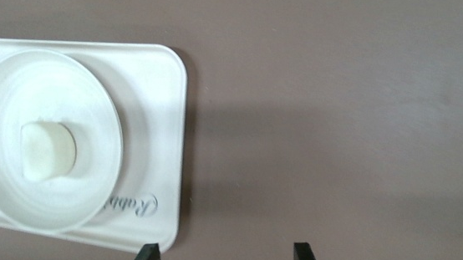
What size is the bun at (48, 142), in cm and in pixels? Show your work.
True size ≈ 6.1 cm
Edge pixels: (48, 121), (48, 179)
Apparent size = 179 − 121 = 58 px
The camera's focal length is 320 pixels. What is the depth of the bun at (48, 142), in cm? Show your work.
Distance from the camera = focal length × true size / apparent size = 320 × 6.1 / 58 = 33.7 cm
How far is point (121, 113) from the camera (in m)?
0.349
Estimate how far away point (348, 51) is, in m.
0.296
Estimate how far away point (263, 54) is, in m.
0.313
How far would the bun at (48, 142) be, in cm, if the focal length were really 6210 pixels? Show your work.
Distance from the camera = focal length × true size / apparent size = 6210 × 6.1 / 58 = 653.1 cm
